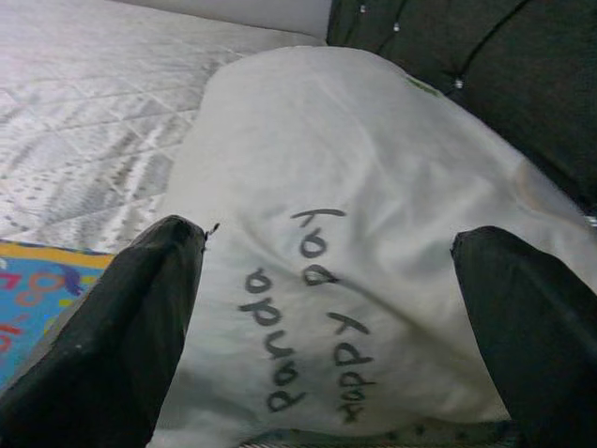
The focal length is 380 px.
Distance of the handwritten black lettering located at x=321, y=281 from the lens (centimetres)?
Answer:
22
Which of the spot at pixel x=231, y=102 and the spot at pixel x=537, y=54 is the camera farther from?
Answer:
spot at pixel x=231, y=102
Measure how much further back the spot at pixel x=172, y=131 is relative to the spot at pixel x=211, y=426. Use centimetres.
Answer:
36
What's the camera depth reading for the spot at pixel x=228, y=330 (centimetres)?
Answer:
22
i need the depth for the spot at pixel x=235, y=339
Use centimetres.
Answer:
22
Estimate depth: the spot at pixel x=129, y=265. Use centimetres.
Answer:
7
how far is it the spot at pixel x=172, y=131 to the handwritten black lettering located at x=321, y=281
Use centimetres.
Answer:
48
